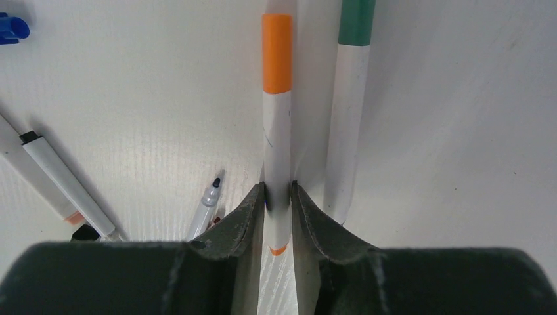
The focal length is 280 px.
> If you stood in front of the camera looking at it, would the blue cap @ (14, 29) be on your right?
yes
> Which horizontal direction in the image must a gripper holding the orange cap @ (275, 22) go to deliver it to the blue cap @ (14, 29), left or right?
left
